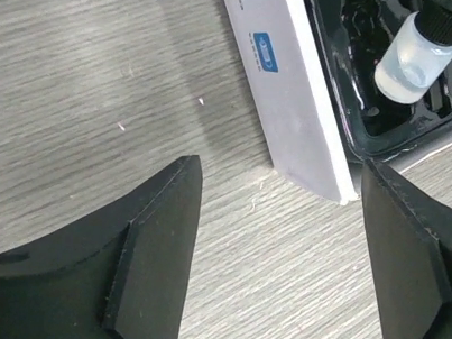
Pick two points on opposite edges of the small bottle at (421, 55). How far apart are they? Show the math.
Physical size ≈ 1.9 cm
Endpoints: (394, 39), (443, 69)
Size in the image = √((443 − 394)² + (69 − 39)²) = 57 px
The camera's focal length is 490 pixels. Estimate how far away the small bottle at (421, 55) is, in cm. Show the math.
Depth = focal length × physical size ÷ size in the image = 490 × 1.9 ÷ 57 = 16.3 cm
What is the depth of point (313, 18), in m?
0.166
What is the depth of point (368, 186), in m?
0.139
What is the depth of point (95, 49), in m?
0.187
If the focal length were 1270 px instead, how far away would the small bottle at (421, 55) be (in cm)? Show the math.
Depth = focal length × physical size ÷ size in the image = 1270 × 1.9 ÷ 57 = 42.3 cm
